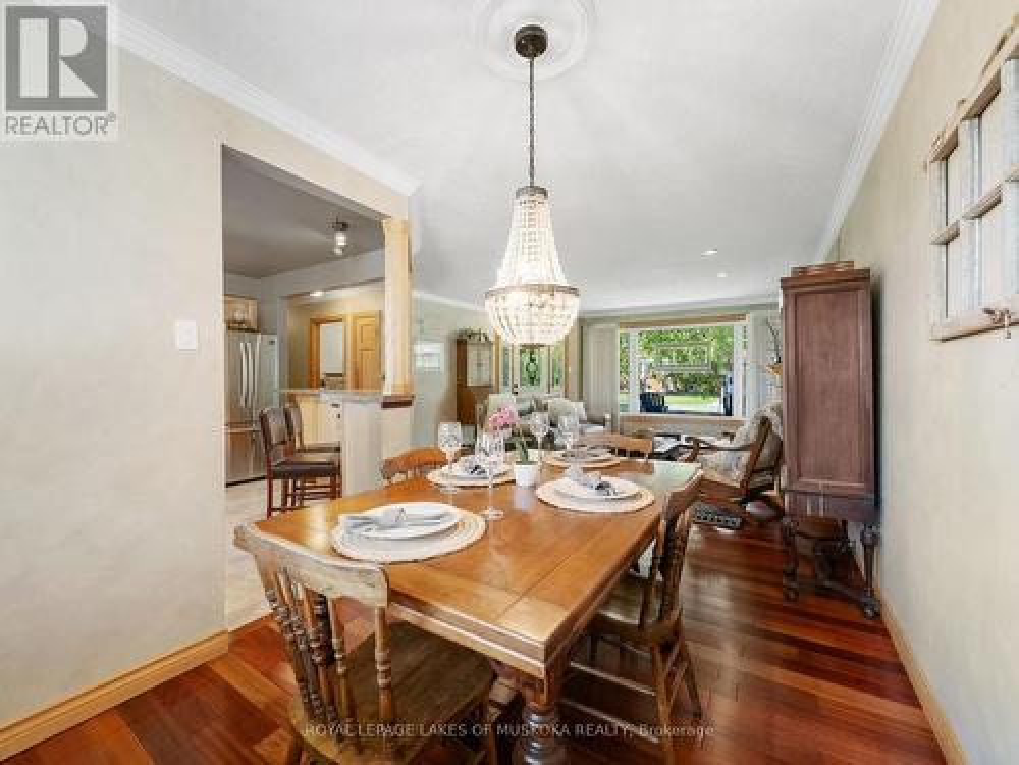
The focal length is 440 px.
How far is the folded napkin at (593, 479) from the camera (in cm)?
164.4
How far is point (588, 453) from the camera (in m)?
2.352
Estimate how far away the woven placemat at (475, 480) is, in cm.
177.1
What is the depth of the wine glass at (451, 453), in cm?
162.4
